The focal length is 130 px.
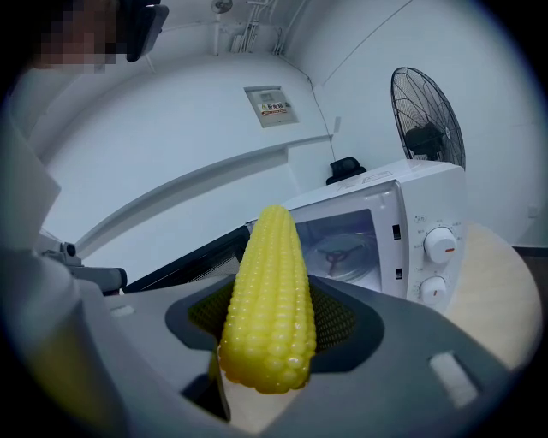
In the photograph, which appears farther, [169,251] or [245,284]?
[169,251]

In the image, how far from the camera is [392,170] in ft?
0.57

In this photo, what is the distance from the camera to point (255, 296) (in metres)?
0.07

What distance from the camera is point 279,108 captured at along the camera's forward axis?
3.790 feet

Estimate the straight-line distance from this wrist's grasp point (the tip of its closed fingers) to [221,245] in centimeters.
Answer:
24.1

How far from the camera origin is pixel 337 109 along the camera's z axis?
1.14 m

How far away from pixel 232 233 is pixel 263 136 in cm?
106.9

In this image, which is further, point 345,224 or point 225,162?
point 225,162

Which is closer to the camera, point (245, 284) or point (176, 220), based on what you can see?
point (245, 284)

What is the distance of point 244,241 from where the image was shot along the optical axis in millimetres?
349

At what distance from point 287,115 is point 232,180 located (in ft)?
2.96

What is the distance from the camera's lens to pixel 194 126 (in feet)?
2.86

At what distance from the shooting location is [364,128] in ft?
3.37

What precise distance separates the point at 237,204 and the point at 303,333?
116.5 cm

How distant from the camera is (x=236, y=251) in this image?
33.9cm

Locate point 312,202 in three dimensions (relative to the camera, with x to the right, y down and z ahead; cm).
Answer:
(6.7, -2.4, 22.6)

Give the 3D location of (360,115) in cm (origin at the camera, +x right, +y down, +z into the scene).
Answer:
(88.5, -102.7, 98.3)

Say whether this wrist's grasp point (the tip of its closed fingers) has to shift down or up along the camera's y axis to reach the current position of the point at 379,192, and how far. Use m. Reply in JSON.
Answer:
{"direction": "up", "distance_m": 0.085}

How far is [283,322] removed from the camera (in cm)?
5.7

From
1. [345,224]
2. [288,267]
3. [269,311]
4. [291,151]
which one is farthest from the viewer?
[291,151]

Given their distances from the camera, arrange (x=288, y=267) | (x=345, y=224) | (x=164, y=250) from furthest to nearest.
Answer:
(x=164, y=250)
(x=345, y=224)
(x=288, y=267)

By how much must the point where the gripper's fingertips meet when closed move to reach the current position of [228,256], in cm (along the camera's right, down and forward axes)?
(-11.7, 5.5, 21.9)

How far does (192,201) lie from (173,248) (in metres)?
0.45

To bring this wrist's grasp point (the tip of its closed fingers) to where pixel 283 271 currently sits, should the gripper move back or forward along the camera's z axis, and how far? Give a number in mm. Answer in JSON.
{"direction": "back", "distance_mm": 29}

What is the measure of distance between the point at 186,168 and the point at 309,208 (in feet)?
3.46

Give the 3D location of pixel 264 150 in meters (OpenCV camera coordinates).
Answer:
(-0.100, -0.611, 1.142)

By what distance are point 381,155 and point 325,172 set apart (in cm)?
61.3
